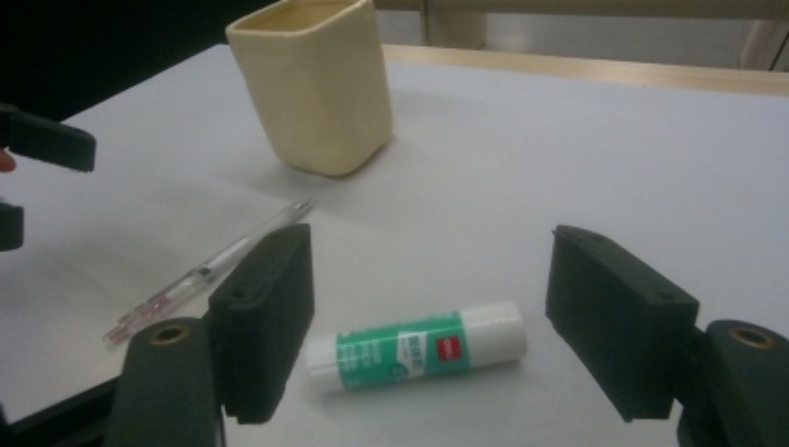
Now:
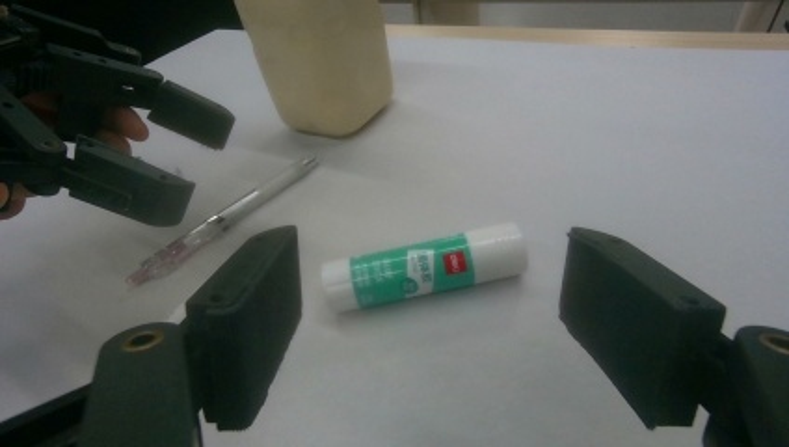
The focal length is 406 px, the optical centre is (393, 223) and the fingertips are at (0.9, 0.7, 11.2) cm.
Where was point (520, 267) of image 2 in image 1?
[518, 352]
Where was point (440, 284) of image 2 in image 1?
[432, 369]
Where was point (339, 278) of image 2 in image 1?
[324, 360]
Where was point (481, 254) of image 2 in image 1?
[476, 337]
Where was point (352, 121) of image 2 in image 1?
[348, 162]
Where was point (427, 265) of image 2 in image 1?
[418, 350]
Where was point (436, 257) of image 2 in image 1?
[428, 342]
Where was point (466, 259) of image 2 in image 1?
[460, 345]
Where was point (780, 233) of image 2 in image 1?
out of view
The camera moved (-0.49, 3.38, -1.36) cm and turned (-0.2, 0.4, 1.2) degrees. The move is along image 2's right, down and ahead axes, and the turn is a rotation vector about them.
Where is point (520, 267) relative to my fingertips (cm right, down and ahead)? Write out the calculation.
Same point in image 1: (518, 352)
Lens distortion: small
With the camera's turn undone = (518, 352) rotated by (0.2, -0.4, -1.2) degrees = (517, 348)
Shift in y = 348 - 267 = 81 px
Pixels from centre = 348 - 223 = 125 px
Depth = (focal length · move down - pixels from centre · move ahead) / shift = (406 · 3.38 - 125 · (-1.36)) / 81 = (1372.28 - (-170)) / 81 = 1542.28 / 81 = 19.0 cm
Right of the camera = (x - centre x) · depth / focal length = (520 - 393) · 19.0 / 406 = 5.9 cm
Down from the camera = (y - centre y) · depth / focal length = (267 - 223) · 19.0 / 406 = 2.1 cm
Offset = (right, down, depth) - fingertips = (5.9, 2.1, 19.0) - (0.9, 0.7, 11.2) = (5.0, 1.4, 7.8) cm
Would closing now pinch that exact spot? no
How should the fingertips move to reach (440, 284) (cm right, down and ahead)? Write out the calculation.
Same point in image 1: (432, 369)
Lens distortion: small
With the camera's turn undone = (432, 369) rotated by (0.2, -0.4, -1.2) degrees = (432, 366)
Shift in y = 366 - 284 = 82 px
Pixels from centre = 366 - 223 = 143 px
Depth = (focal length · move down - pixels from centre · move ahead) / shift = (406 · 3.38 - 143 · (-1.36)) / 82 = (1372.28 - (-194.48)) / 82 = 1566.76 / 82 = 19.1 cm
Right of the camera = (x - centre x) · depth / focal length = (440 - 393) · 19.1 / 406 = 2.2 cm
Down from the camera = (y - centre y) · depth / focal length = (284 - 223) · 19.1 / 406 = 2.9 cm
Offset = (right, down, depth) - fingertips = (2.2, 2.9, 19.1) - (0.9, 0.7, 11.2) = (1.3, 2.2, 7.9) cm
Would closing now pinch that exact spot? no
